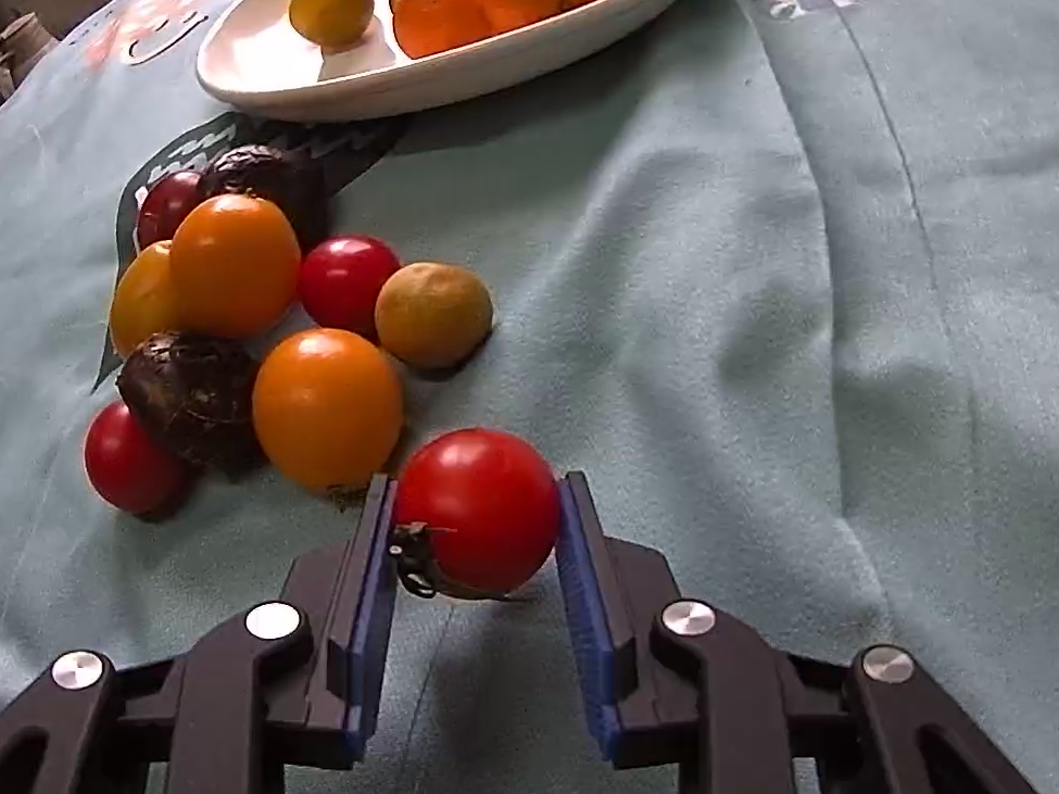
To get to the brownish-yellow fruit near (435, 310), must the dark wrinkled fruit near (180, 383) move right or left in the picture?
right
right or left: where does the brownish-yellow fruit near (435, 310) have to go to get to the white plate near (253, 60)?
left
Going by the photo, to move the white plate near (253, 60) to where the red tomato near (482, 491) is, would you go right or left?
right
The dark wrinkled fruit near (180, 383) is fixed in place. Closer to the camera or farther from it: which way does the white plate near (253, 60) have to go to reach it?
closer
